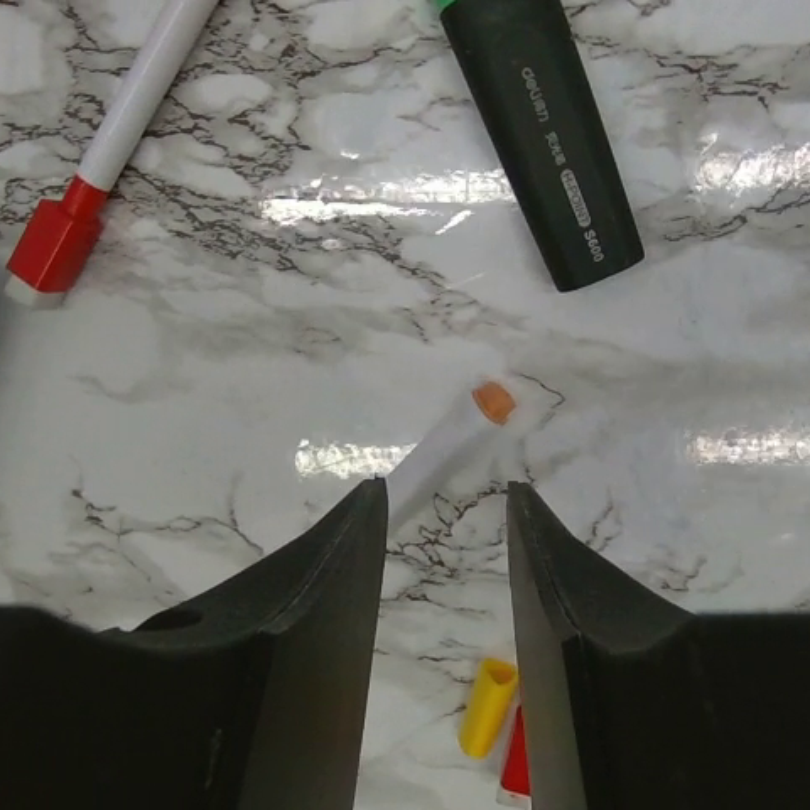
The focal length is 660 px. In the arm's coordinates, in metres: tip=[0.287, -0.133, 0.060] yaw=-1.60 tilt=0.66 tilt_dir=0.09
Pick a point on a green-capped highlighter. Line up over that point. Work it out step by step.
Green-capped highlighter: at (513, 46)
Where the gripper would land: (467, 443)
Offset right in the image ≈ 0.013 m
Offset up in the image ≈ 0.100 m
Image right, in the arm's axes = (cos(yaw), sin(yaw)) = (cos(-1.60), sin(-1.60)) = (-0.029, -1.000)
Image up, in the arm's axes = (-sin(yaw), cos(yaw)) = (1.000, -0.029)
Move = offset right · image right + offset up · image up = 0.013 · (-0.029, -1.000) + 0.100 · (1.000, -0.029) = (0.100, -0.016) m
Target = tip + move = (0.287, -0.133) + (0.100, -0.016) = (0.387, -0.149) m
Length of the move = √(0.100² + (-0.016)²) = 0.101 m
Lined up to begin with (within 0.02 m)? 0.101 ≥ 0.02, so no
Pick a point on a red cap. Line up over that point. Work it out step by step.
Red cap: at (59, 237)
Where the gripper would land: (467, 443)
Offset right in the image ≈ -0.111 m
Offset up in the image ≈ 0.059 m
Image right, in the arm's axes = (cos(yaw), sin(yaw)) = (cos(-1.60), sin(-1.60)) = (-0.029, -1.000)
Image up, in the arm's axes = (-sin(yaw), cos(yaw)) = (1.000, -0.029)
Move = offset right · image right + offset up · image up = -0.111 · (-0.029, -1.000) + 0.059 · (1.000, -0.029) = (0.062, 0.109) m
Target = tip + move = (0.287, -0.133) + (0.062, 0.109) = (0.349, -0.024) m
Length of the move = √(0.062² + 0.109²) = 0.125 m
Lined up to begin with (within 0.02 m)? 0.125 ≥ 0.02, so no
